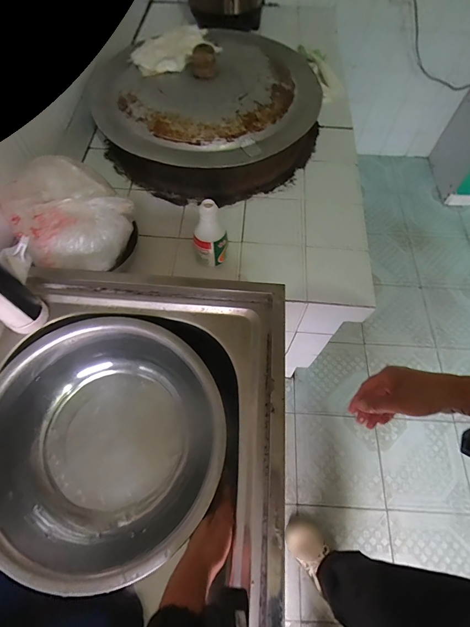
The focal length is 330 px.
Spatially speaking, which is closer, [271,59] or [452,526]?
[271,59]

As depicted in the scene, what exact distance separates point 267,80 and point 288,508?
4.349 ft

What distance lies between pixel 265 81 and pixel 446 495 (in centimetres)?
149.2

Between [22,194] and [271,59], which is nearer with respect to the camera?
[22,194]

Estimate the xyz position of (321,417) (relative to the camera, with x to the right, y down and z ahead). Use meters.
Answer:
(0.333, 0.401, 1.280)

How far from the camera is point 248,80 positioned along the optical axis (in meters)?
0.862

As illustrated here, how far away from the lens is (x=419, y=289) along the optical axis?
1.602 meters

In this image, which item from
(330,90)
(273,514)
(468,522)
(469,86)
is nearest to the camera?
(273,514)

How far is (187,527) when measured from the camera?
1.423ft

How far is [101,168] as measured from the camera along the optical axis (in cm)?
92.0

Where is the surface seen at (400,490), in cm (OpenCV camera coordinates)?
(59.8, 64.0, 120.1)

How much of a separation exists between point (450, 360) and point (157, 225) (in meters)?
1.350

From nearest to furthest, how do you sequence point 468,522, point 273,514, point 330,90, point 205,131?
point 273,514 < point 205,131 < point 330,90 < point 468,522

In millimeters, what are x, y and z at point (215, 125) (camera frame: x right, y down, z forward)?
(-48, -460, 813)

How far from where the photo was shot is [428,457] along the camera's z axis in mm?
1255

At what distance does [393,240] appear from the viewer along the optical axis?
1.692 metres

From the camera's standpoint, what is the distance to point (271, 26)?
152.6cm

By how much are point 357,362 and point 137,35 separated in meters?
1.698

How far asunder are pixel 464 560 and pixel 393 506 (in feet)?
0.897

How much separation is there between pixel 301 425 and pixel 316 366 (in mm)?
267

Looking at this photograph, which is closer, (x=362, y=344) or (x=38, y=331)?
(x=38, y=331)

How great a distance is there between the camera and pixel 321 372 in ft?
4.561

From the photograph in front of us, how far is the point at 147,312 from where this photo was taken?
21.94 inches
